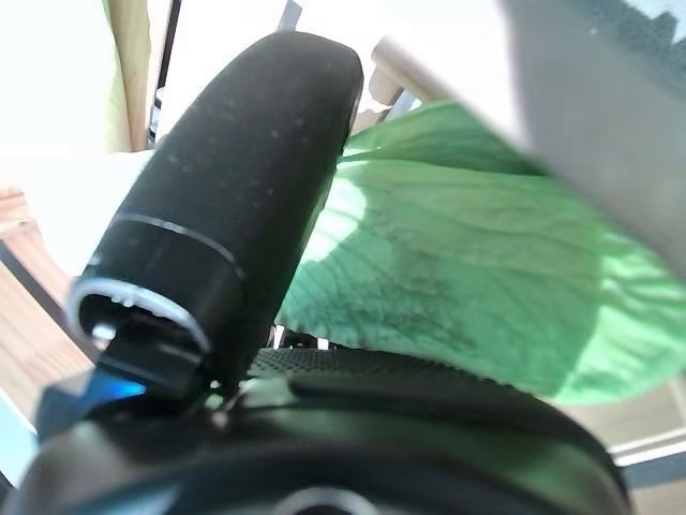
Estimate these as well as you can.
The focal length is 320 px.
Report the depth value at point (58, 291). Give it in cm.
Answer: 30.6
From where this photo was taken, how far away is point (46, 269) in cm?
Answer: 31.2
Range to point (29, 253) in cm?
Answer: 31.2
